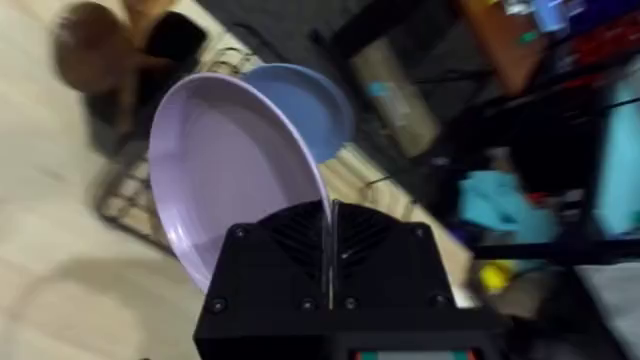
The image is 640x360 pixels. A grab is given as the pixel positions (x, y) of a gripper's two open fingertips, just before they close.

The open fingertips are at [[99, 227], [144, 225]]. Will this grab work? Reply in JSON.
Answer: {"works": false, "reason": "slips"}

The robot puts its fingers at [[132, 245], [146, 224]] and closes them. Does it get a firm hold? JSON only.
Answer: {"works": true}

